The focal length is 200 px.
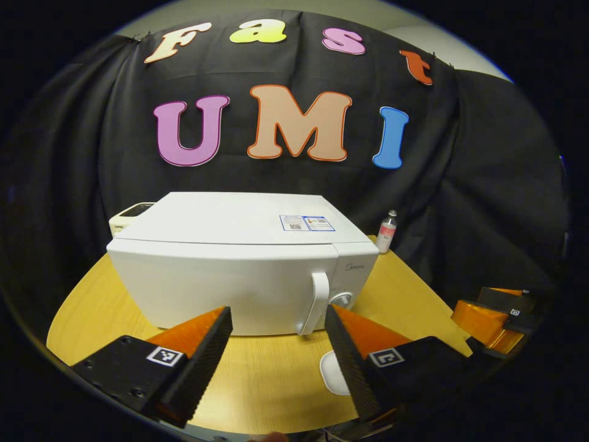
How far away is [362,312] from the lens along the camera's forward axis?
0.407 meters

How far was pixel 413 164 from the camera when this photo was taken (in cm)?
63.9

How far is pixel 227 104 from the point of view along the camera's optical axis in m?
0.529

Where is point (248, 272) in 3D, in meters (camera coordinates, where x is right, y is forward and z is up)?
(-0.057, 0.232, -0.073)

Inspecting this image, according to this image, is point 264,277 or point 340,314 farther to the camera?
point 264,277

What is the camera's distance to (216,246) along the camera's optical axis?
0.227 m

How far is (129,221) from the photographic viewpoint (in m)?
0.427

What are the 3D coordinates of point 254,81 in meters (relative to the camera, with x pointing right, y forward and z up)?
(-0.123, 0.507, 0.550)

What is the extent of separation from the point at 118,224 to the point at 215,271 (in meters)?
0.468

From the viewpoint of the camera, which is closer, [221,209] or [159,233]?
[159,233]

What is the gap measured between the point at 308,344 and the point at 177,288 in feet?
0.898

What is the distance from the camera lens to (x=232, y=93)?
51.7 centimetres

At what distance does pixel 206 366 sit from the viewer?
0.071 meters

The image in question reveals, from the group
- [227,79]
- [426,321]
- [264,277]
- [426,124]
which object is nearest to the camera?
[264,277]

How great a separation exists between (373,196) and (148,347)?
79.2 cm

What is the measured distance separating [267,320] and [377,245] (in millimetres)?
508

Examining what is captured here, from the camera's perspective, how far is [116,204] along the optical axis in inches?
23.72

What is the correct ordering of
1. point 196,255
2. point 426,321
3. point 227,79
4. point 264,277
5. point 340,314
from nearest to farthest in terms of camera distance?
point 340,314 → point 196,255 → point 264,277 → point 426,321 → point 227,79

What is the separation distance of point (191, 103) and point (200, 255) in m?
0.673

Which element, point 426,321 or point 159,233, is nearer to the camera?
point 159,233

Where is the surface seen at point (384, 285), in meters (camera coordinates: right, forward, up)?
(0.267, 0.500, -0.211)

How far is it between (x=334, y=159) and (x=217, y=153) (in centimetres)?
41.1

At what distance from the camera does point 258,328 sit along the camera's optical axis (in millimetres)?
300
